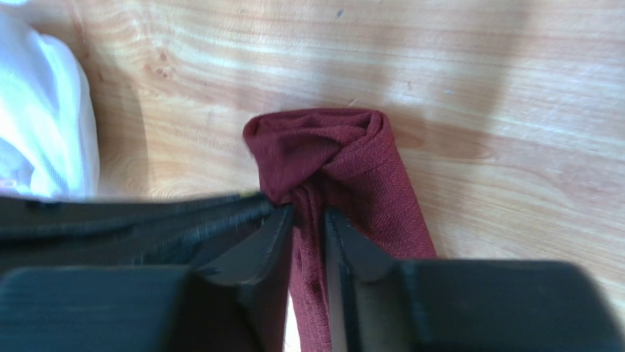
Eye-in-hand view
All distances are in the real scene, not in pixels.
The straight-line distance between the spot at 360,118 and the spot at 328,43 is 1.5 inches.
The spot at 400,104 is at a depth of 5.4 inches.
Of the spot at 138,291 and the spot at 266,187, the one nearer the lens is the spot at 138,291.
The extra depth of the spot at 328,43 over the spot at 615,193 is 1.3 inches.
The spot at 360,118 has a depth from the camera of 5.5 inches.
